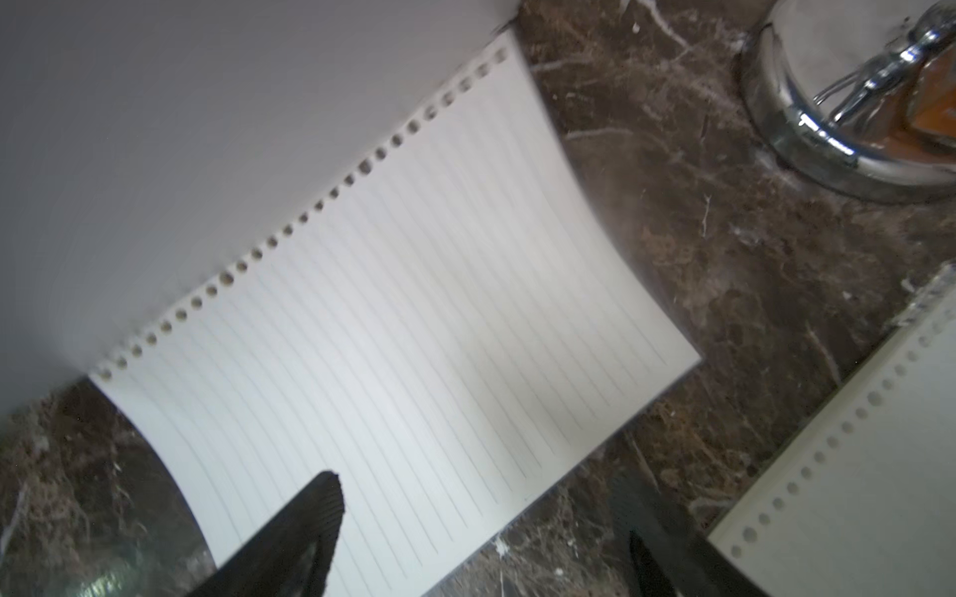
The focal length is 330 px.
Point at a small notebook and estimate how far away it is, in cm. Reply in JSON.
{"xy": [433, 341], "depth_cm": 18.4}
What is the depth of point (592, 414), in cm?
17.2
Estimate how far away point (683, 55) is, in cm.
21.5
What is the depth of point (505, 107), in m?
0.212
